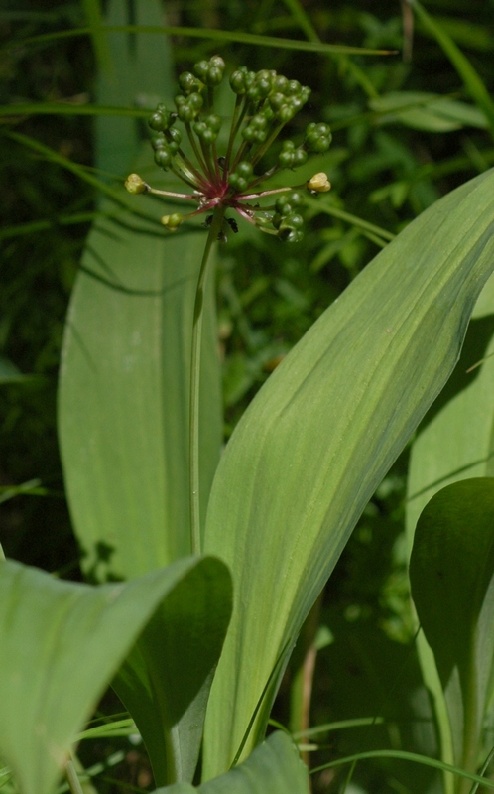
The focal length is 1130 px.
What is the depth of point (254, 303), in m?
0.452
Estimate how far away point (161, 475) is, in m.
0.328
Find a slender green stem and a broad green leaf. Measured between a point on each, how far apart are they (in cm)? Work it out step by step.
Slender green stem: pixel (197, 378), depth ≈ 23.6 cm
Broad green leaf: pixel (136, 397), depth ≈ 33.3 cm
Gap across the image ≈ 2.3 cm
Depth gap = 33.3 - 23.6 = 9.7 cm
Total distance = sqrt(gap across the image^2 + depth gap^2) = sqrt(2.3^2 + 9.7^2) = 10.0 cm
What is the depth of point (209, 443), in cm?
32.4
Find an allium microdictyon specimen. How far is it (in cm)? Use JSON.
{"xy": [240, 151], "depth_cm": 23.7}
